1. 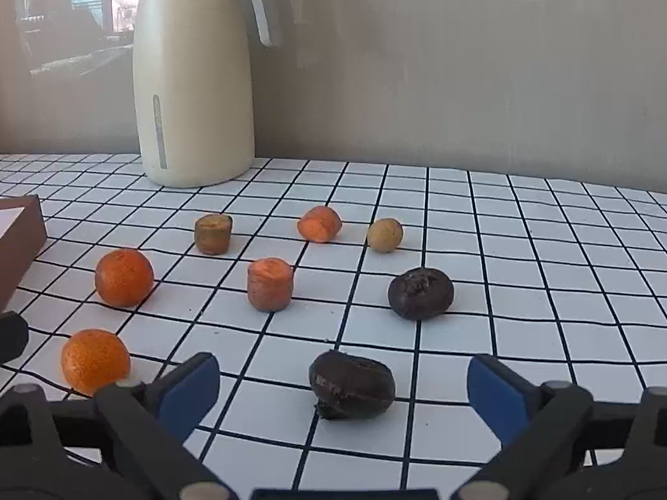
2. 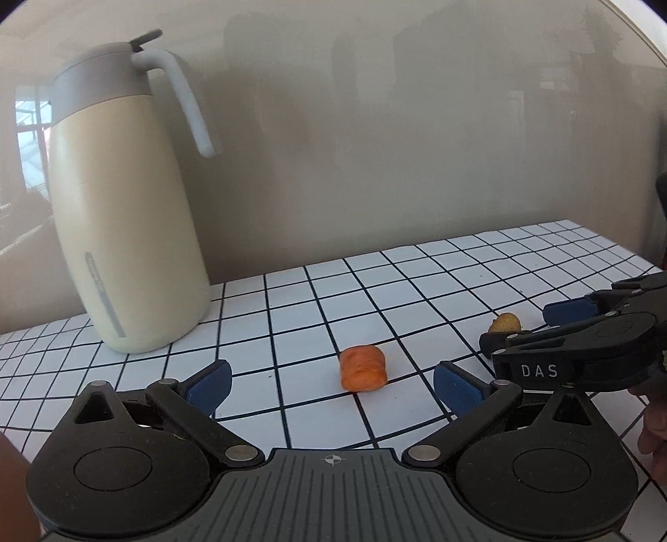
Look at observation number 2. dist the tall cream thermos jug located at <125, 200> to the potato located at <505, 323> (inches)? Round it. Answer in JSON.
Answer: {"value_in": 12}
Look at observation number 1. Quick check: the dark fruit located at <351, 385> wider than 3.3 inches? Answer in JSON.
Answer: {"value": false}
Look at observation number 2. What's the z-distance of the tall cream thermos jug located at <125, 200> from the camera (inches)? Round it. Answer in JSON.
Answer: {"value_in": 8}
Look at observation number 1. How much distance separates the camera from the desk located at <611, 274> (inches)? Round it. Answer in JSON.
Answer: {"value_in": 14}
